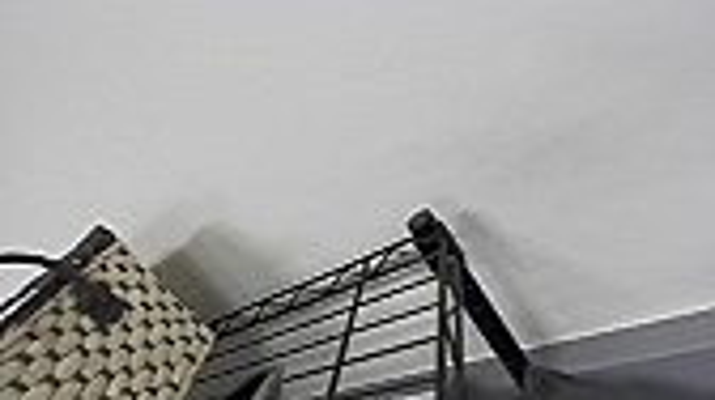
Q: camera to the surface at x=653, y=125 distance pls
A: 297 millimeters
Q: So how far away from us is the surface at x=597, y=321 in this picture?
A: 397 millimeters
Q: The surface at x=649, y=180 is how far from the camera?
A: 322 millimeters
Q: Camera-to-surface at x=559, y=168 range?
A: 336 millimeters
